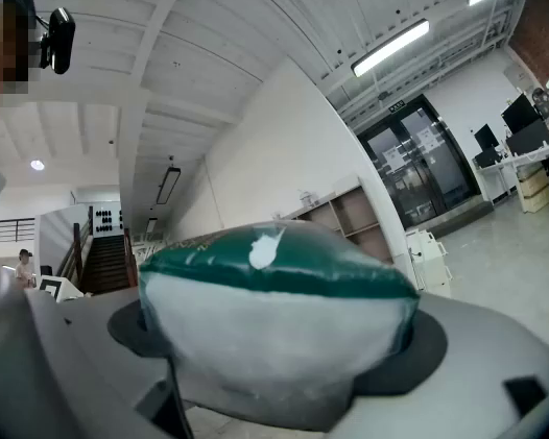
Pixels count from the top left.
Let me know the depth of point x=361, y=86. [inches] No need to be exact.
76

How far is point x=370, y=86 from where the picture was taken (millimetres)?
1929

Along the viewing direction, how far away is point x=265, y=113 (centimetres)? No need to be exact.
155

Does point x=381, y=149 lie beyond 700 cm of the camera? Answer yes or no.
No.

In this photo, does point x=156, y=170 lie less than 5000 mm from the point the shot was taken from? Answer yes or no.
Yes.

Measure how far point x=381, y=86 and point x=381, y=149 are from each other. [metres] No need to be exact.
1.49

